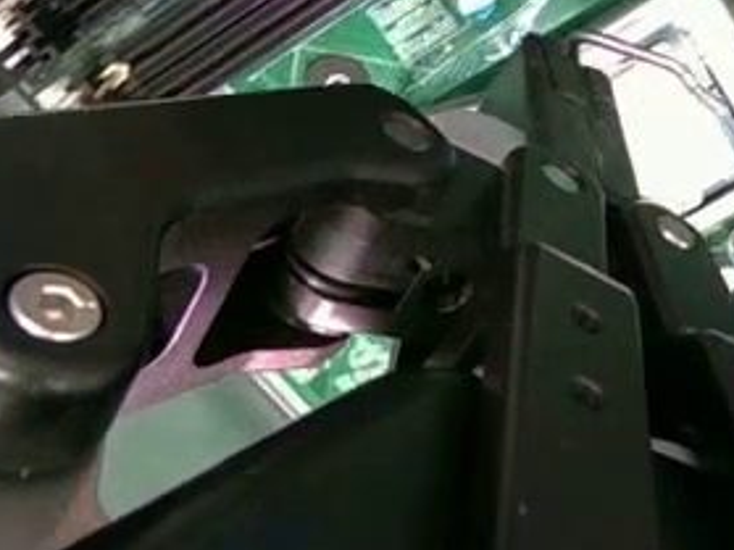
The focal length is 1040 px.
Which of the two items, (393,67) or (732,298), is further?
(393,67)

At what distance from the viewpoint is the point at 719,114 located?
0.18 m

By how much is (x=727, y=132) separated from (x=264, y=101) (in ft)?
0.36

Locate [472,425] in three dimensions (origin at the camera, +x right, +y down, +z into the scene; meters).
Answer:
(0.009, 0.012, 0.085)

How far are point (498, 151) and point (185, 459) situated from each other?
0.335 ft

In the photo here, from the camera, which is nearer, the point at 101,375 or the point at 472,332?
the point at 101,375

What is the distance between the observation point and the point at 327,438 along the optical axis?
7.9 centimetres

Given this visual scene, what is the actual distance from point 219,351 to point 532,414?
0.04 m

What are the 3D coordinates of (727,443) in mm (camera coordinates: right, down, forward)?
(31, 15, 89)

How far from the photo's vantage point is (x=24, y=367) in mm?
71

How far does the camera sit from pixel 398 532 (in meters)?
0.07

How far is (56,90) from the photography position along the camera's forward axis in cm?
18.1

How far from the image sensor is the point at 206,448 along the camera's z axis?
0.693 ft

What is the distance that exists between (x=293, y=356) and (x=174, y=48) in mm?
89

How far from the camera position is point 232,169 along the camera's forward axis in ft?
0.32

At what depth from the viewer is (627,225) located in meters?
0.12

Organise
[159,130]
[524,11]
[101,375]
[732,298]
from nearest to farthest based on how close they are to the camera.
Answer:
1. [101,375]
2. [159,130]
3. [732,298]
4. [524,11]

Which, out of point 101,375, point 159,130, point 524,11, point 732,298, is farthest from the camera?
point 524,11

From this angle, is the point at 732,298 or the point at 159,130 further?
the point at 732,298

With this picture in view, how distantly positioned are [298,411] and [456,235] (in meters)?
0.13

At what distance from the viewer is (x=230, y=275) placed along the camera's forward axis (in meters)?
0.11

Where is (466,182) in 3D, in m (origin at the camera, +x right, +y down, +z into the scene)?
(0.012, -0.011, 0.122)

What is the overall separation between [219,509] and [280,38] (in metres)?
0.13
